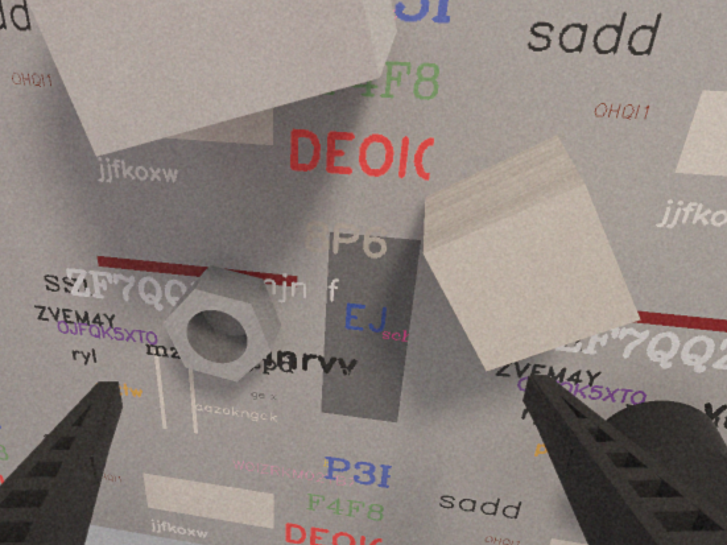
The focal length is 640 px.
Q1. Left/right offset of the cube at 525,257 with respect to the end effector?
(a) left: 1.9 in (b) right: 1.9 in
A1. b

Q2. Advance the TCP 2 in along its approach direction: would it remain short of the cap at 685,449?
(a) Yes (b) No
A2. b

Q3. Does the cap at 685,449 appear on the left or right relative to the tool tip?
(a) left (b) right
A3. b

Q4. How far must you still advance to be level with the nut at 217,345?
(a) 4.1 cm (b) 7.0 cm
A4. b

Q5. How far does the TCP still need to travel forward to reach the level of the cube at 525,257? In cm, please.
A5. 2.0 cm

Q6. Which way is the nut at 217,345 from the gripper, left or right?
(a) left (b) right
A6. a

